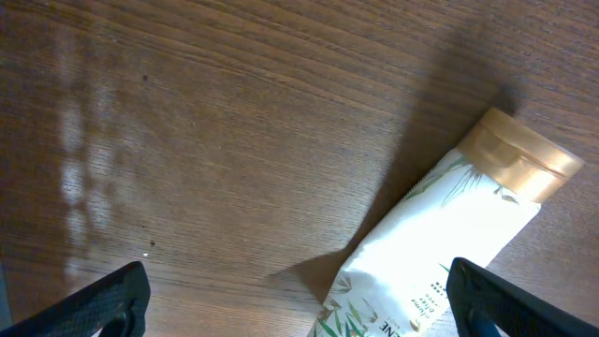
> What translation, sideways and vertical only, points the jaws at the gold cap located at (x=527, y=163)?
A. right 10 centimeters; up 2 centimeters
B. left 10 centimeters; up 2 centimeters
A
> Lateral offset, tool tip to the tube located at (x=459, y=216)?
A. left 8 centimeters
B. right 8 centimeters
B
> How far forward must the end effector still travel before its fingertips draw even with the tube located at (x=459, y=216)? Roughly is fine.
6 centimeters
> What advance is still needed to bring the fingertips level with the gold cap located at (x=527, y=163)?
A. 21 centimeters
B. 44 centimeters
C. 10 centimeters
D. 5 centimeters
D
